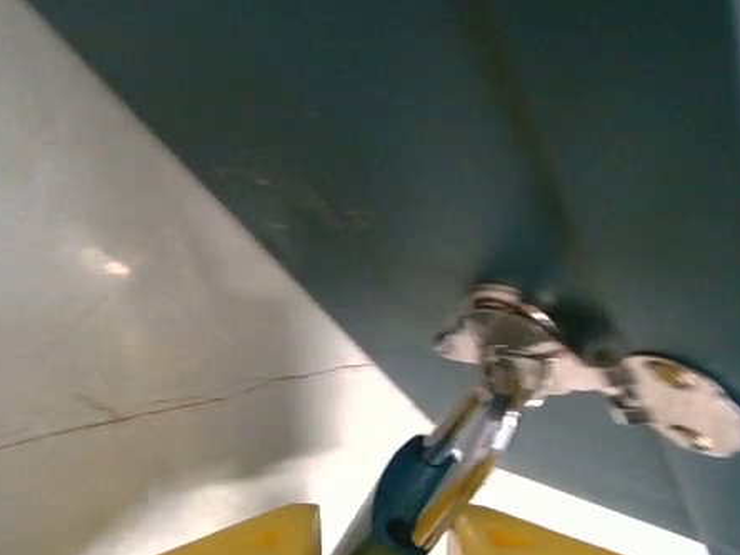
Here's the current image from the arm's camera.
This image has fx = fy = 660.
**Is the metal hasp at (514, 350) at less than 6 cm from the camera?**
no

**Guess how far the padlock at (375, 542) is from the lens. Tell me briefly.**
8.6 cm.

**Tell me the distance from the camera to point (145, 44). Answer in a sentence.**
I'd say 7.1 cm.

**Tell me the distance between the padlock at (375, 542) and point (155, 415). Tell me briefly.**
About 3.7 cm, straight-line.

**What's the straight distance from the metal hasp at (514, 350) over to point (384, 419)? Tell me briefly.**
~6.6 cm

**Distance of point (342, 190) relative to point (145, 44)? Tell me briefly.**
Somewhere around 2.6 cm.

